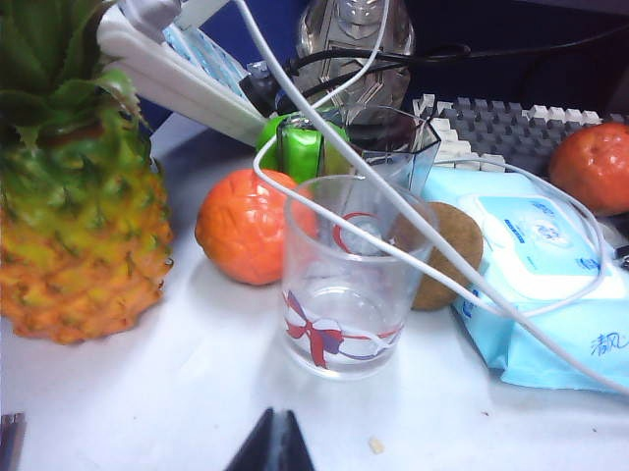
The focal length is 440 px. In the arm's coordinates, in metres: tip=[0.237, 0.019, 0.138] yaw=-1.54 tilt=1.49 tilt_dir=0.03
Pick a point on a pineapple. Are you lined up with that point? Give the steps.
Pineapple: pixel (74, 196)
Going straight down, the gripper lands: below the image
Offset right in the image ≈ -0.101 m
Offset up in the image ≈ 0.116 m
Image right, in the arm's axes = (cos(yaw), sin(yaw)) = (cos(-1.54), sin(-1.54)) = (0.031, -1.000)
Image up, in the arm's axes = (-sin(yaw), cos(yaw)) = (1.000, 0.031)
Move = offset right × image right + offset up × image up = -0.101 × (0.031, -1.000) + 0.116 × (1.000, 0.031) = (0.113, 0.105) m
New position = tip + move = (0.237, 0.019) + (0.113, 0.105) = (0.350, 0.124) m
Distance to move = √(0.113² + 0.105²) = 0.154 m
Lined up (within 0.02 m)? 0.154 ≥ 0.02, so no
